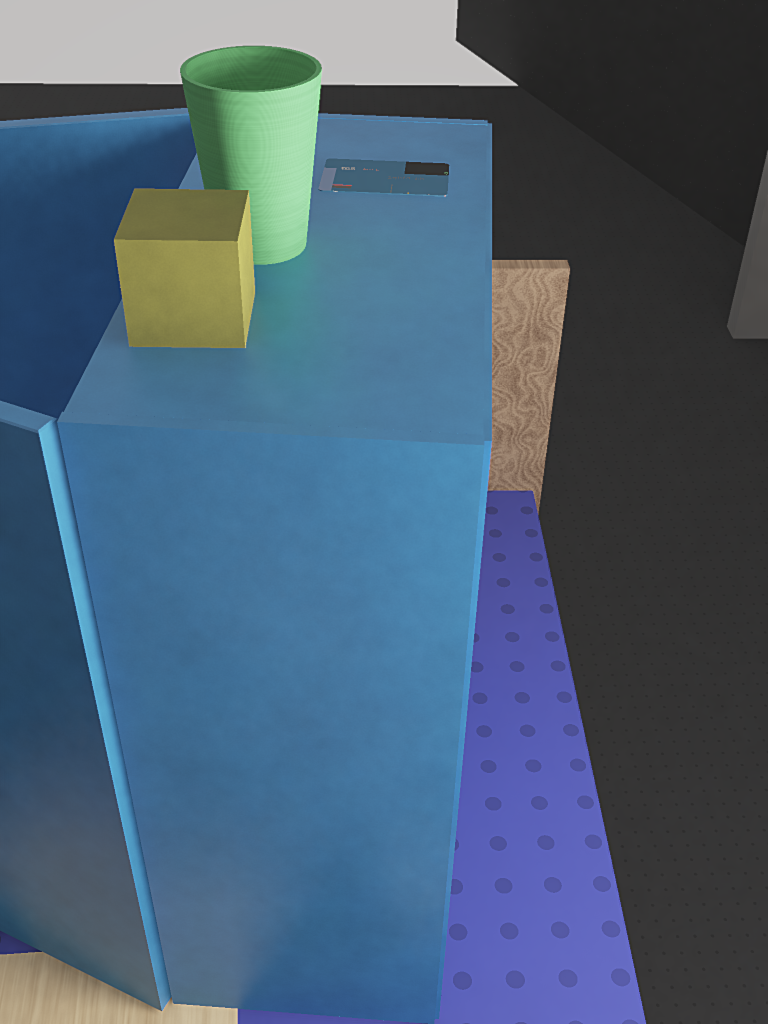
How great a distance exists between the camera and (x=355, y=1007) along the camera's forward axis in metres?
0.885

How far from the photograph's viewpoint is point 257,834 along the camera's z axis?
2.468ft

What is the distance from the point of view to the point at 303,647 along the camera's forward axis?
0.638m

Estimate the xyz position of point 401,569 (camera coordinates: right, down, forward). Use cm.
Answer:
(0.9, 3.0, 59.7)

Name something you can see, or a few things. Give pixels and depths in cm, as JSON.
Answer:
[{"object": "cup", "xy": [258, 136], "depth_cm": 62.5}, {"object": "card", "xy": [385, 177], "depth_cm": 78.2}]

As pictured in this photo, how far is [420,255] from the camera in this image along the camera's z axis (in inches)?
27.36

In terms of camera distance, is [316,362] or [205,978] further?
[205,978]

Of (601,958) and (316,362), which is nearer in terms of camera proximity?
(316,362)

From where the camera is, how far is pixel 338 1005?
2.904 feet

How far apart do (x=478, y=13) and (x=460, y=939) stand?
458.1 cm

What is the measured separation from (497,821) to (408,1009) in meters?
0.207

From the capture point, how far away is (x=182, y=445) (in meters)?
0.556

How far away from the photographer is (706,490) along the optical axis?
8.493 feet

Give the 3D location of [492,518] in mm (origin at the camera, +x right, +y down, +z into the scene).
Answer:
(130, 8, 1375)

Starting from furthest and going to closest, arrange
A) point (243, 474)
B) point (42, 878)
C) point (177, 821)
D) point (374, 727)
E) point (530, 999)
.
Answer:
point (530, 999), point (42, 878), point (177, 821), point (374, 727), point (243, 474)

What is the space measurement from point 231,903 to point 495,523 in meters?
0.664

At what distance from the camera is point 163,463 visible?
56.4 centimetres

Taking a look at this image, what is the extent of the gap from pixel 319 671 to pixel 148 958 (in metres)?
0.338
